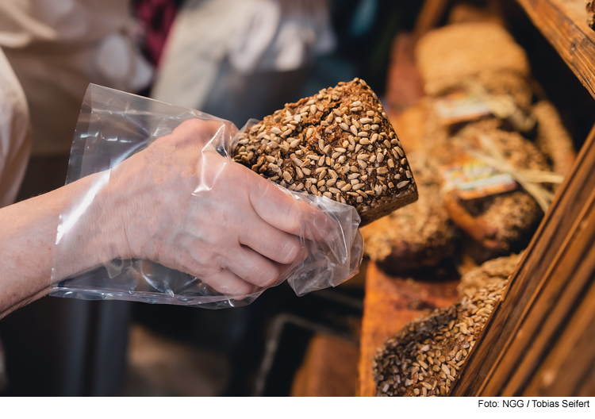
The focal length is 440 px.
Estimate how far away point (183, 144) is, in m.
0.260
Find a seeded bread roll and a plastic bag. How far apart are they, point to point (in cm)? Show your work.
Seeded bread roll: at (334, 150), depth ~ 27.6 cm
Plastic bag: at (155, 280), depth ~ 28.1 cm
Gap across the image ~ 14.1 cm
Depth gap = 28.1 - 27.6 = 0.5 cm
Total distance = sqrt(gap across the image**2 + depth gap**2) = sqrt(14.1**2 + 0.5**2) = 14.1 cm
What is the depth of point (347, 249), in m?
0.277
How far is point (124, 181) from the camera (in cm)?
25.8
